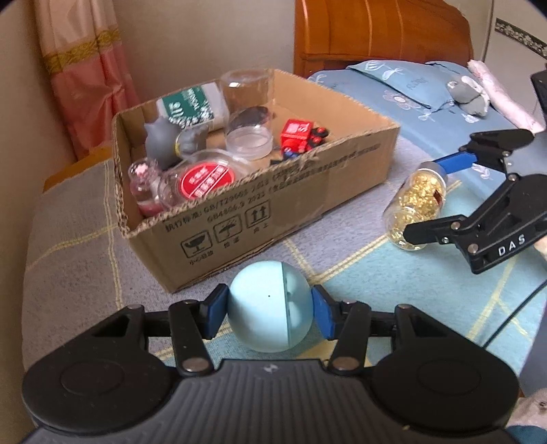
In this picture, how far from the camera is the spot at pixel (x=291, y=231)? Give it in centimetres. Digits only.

22.0

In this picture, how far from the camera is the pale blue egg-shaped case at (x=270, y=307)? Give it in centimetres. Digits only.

12.9

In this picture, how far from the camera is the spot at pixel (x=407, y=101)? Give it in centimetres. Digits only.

74.3

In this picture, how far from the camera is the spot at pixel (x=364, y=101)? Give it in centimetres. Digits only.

71.2

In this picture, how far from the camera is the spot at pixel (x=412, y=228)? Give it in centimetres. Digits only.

17.1

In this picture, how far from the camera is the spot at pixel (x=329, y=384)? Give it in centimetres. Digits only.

5.2

